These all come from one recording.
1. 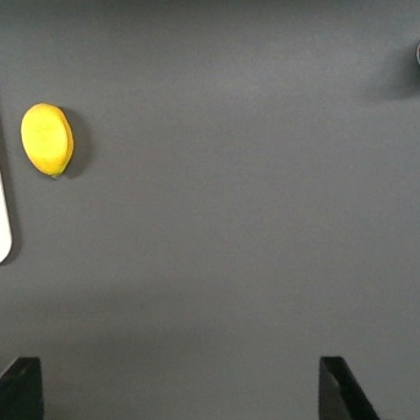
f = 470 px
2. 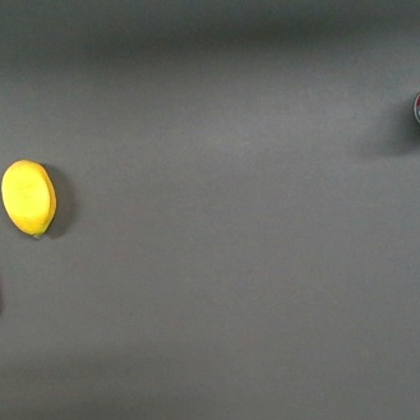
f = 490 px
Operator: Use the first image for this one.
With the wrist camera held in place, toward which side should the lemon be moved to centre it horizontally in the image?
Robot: Right.
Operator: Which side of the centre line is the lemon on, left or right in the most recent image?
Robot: Left.
